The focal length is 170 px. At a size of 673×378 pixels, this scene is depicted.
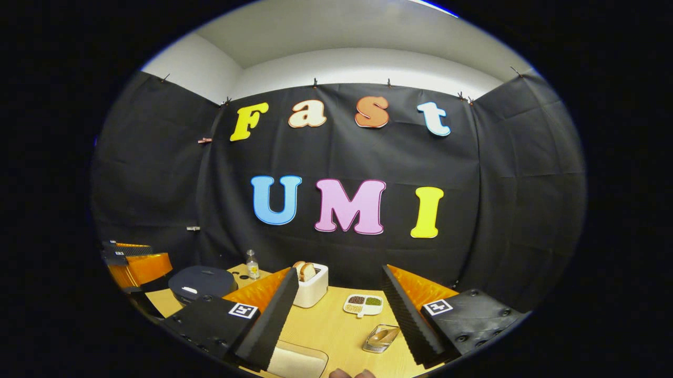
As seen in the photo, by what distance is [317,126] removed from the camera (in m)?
0.892

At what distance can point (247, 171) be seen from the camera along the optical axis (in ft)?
3.018

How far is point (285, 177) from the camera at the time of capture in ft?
2.913

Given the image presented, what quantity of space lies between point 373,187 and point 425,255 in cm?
50.6

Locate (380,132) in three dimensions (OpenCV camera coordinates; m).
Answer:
(0.237, -0.375, 0.843)

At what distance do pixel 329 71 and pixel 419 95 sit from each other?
0.770 metres

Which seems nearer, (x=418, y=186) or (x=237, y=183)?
(x=418, y=186)

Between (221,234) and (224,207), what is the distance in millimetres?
225

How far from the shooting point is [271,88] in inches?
42.61

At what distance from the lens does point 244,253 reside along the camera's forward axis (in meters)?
0.896

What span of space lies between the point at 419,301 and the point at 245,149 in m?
1.140

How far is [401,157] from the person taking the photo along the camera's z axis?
81.6 centimetres

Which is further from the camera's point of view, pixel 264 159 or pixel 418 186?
pixel 264 159

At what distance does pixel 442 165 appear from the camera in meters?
0.779

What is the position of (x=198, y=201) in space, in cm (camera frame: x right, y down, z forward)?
(-95.3, 6.5, 85.6)

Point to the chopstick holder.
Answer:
(380, 338)

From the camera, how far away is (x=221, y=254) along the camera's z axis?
0.905 metres
